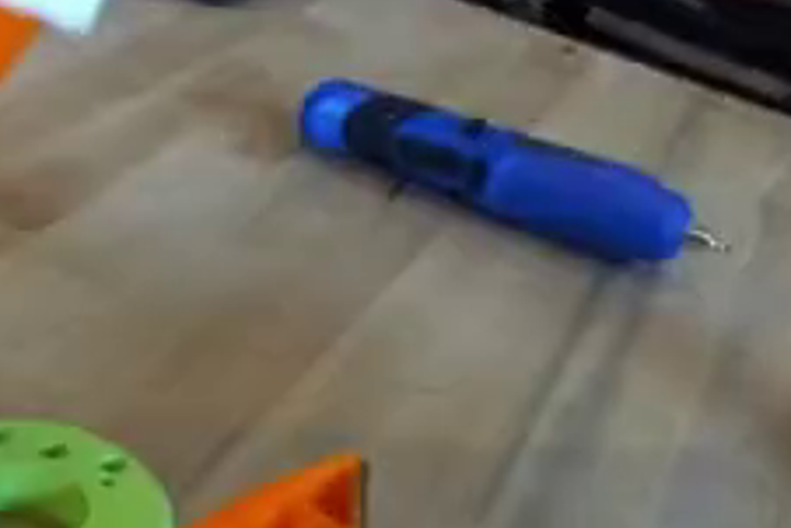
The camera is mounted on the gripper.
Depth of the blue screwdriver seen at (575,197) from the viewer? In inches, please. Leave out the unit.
25.3
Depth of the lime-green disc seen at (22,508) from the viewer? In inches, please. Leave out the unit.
15.8
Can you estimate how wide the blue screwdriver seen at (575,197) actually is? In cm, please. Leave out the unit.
4.3
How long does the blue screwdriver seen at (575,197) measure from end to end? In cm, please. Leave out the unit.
24.6
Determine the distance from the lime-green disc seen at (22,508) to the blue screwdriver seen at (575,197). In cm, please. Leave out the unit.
35.5
